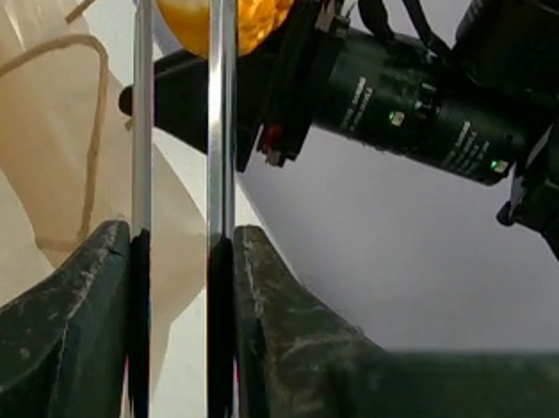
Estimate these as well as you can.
How long would a straight line from pixel (458,120) to pixel (474,333) be?
A) 1366 mm B) 577 mm C) 375 mm D) 888 mm
B
From where the camera is, is pixel (307,15) the more distant one compared to pixel (68,15)?
A) Yes B) No
B
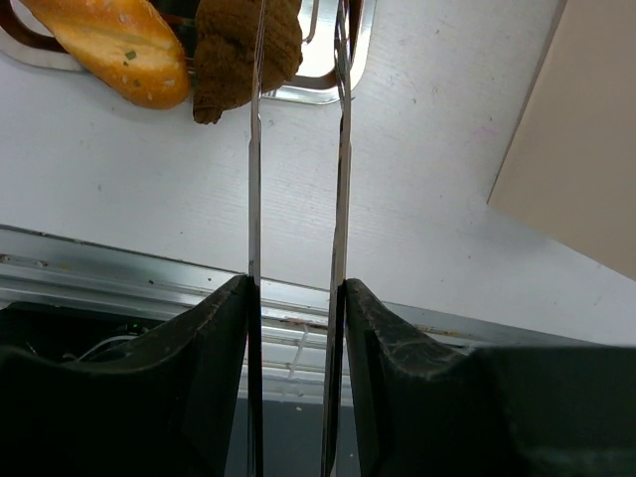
How long would a straight line from pixel (136,204) to pixel (623,206) be?
A) 361 mm B) 662 mm
A
From where the camera is, is pixel (268,276) the more distant one compared to pixel (162,51)?
A) Yes B) No
A
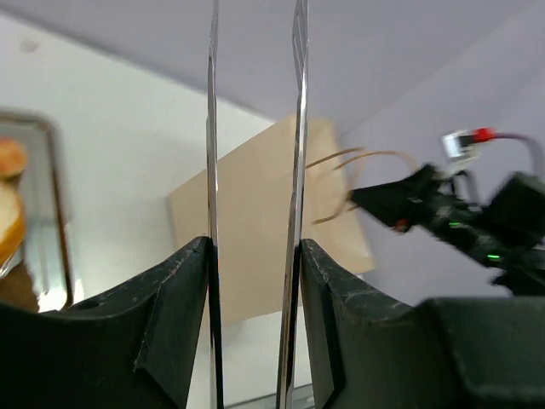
How long would a straight line from pixel (274,220) to pixel (514,114) be?
A) 1022 mm B) 677 mm
B
From where the camera is, is pixel (154,215) the more distant one compared to pixel (247,98)?
A) Yes B) No
B
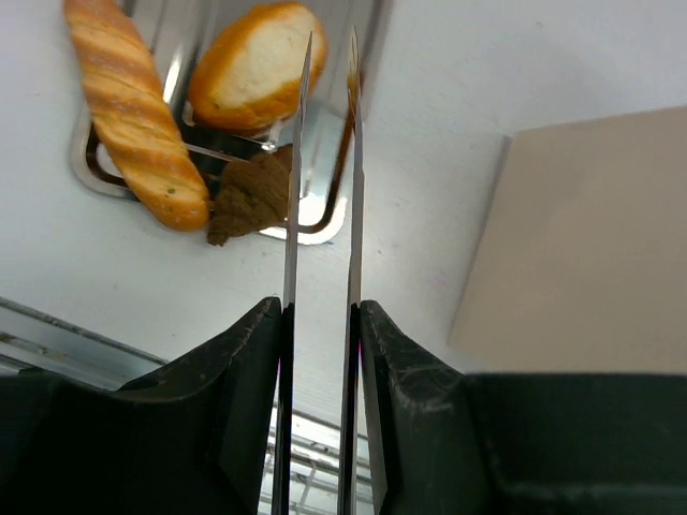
How long would a straight line from pixel (429,363) to pixel (661,170) be?
A) 333 mm B) 232 mm
A
From where the camera is, is pixel (202,79) the more distant one compared to pixel (661,170)?
A) Yes B) No
A
